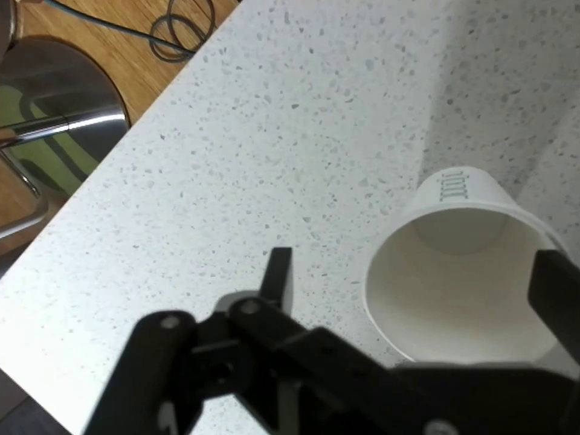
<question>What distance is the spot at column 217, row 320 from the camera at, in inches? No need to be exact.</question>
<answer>5 in</answer>
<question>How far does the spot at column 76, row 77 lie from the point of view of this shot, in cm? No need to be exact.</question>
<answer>131 cm</answer>
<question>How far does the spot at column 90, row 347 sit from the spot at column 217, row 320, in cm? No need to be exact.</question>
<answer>32 cm</answer>
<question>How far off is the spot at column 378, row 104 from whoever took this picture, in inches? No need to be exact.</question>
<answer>9 in</answer>
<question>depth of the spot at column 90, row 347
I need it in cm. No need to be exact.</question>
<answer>39 cm</answer>
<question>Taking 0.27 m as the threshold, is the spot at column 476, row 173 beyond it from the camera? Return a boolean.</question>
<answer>false</answer>
